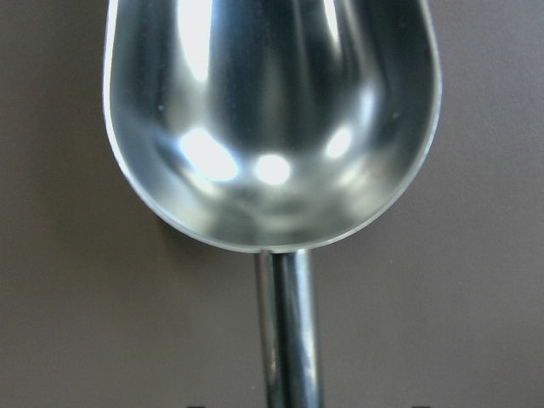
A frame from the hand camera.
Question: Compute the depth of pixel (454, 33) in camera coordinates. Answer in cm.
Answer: 14.8 cm

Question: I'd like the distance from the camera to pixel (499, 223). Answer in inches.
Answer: 6.3 in

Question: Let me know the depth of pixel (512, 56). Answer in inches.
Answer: 5.9 in

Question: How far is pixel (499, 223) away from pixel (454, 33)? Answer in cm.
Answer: 7.7 cm

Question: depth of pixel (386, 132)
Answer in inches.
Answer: 5.5 in

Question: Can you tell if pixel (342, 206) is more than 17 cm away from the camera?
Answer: nope

